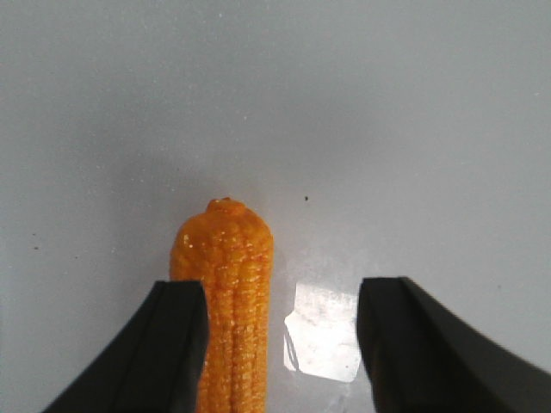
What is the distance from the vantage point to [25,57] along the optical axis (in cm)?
20.6

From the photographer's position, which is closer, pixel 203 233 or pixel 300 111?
pixel 203 233

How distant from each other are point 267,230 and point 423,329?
0.329ft

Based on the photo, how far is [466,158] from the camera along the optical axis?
0.211 metres

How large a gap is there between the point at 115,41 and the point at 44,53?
0.035m

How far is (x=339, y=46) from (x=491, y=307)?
0.496ft

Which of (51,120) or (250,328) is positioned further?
(51,120)

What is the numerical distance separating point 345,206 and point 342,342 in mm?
69

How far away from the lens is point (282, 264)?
0.702 ft

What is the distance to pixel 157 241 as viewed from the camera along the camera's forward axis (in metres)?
0.213

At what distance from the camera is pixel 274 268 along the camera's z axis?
214mm

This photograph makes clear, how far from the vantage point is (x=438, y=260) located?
215 mm

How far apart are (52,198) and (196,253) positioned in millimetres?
89

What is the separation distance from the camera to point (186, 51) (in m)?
0.206

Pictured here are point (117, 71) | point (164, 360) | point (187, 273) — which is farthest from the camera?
point (117, 71)

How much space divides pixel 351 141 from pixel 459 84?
0.059 metres

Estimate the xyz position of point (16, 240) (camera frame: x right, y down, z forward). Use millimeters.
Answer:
(-127, 22, 212)

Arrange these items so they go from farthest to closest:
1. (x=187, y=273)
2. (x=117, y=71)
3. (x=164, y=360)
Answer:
(x=117, y=71)
(x=187, y=273)
(x=164, y=360)

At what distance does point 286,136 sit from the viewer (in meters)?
0.210

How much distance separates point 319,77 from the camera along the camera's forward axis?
0.208 m

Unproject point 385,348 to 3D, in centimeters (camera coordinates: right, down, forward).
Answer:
(2.4, 3.2, 9.0)

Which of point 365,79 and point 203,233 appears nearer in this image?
point 203,233

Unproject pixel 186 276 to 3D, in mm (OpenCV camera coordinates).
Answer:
(-35, 33, 173)
